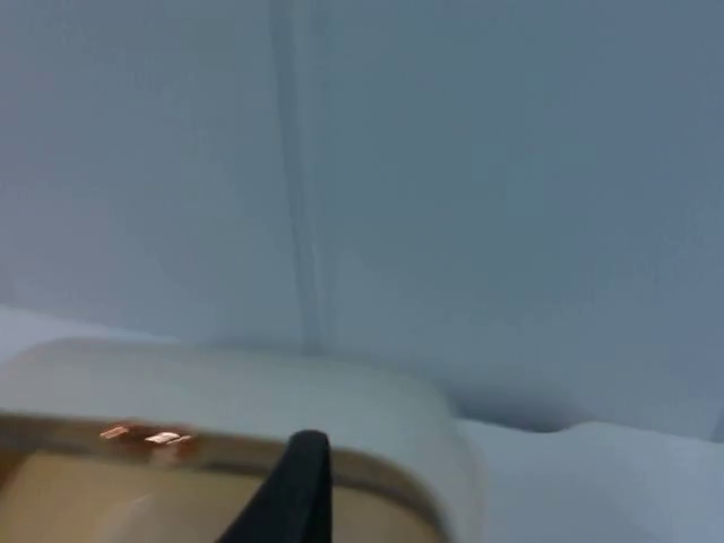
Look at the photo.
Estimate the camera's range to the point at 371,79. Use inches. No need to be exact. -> 16 in
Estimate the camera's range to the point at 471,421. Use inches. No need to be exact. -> 24 in
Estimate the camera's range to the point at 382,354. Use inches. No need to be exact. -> 23 in
